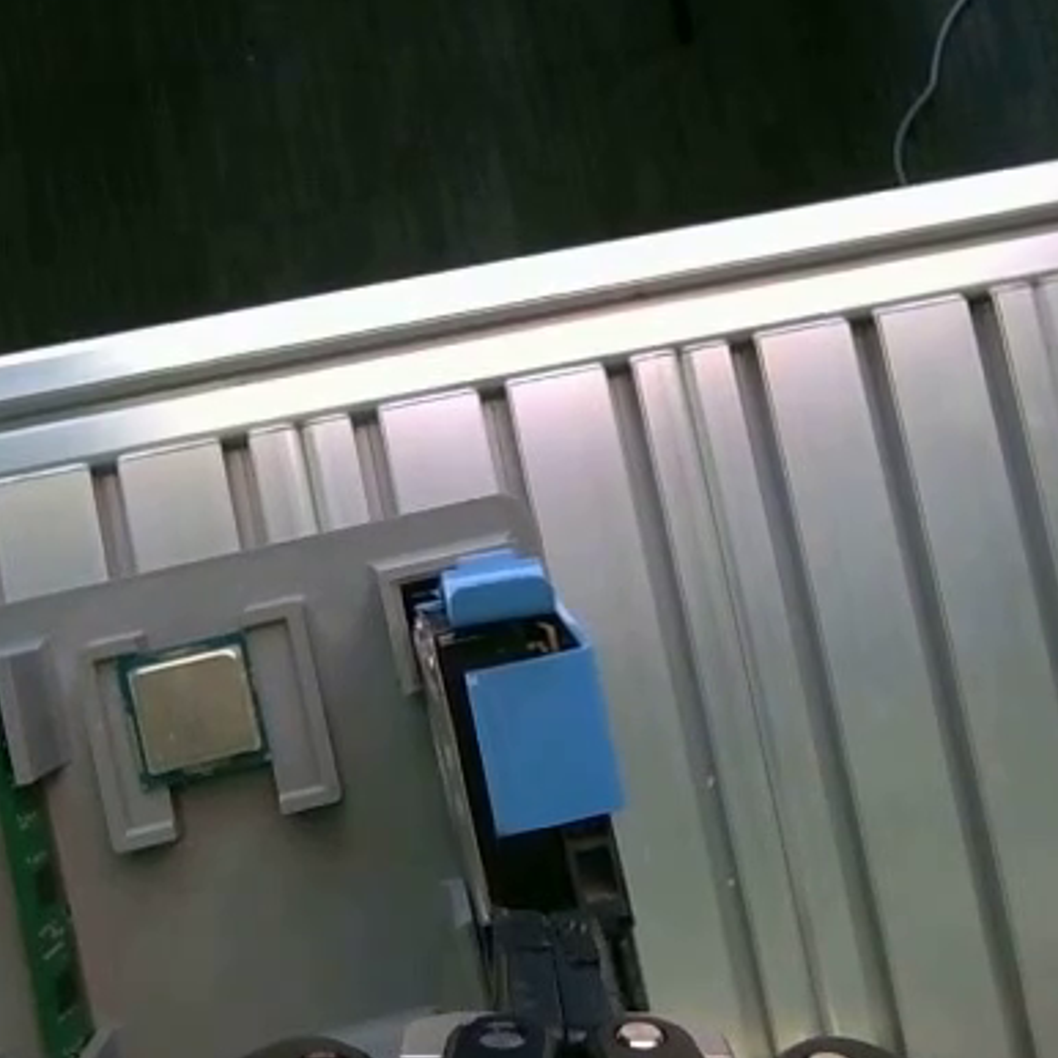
The width of the processor chip is 3.3 cm.
The camera sees the processor chip at a depth of 30.0 cm.
